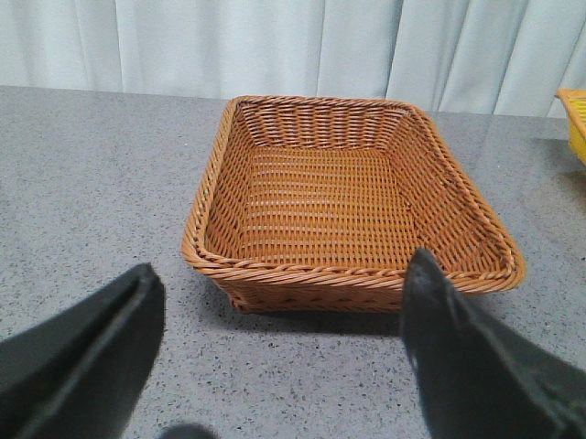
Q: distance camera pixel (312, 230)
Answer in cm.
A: 42.8 centimetres.
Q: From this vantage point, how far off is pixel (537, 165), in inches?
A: 23.8 inches.
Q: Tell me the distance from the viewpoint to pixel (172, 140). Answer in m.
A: 0.597 metres.
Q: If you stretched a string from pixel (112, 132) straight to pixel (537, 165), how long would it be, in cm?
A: 57.1 centimetres.
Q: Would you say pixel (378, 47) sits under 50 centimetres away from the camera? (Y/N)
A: N.
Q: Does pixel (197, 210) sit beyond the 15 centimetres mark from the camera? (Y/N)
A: Y.
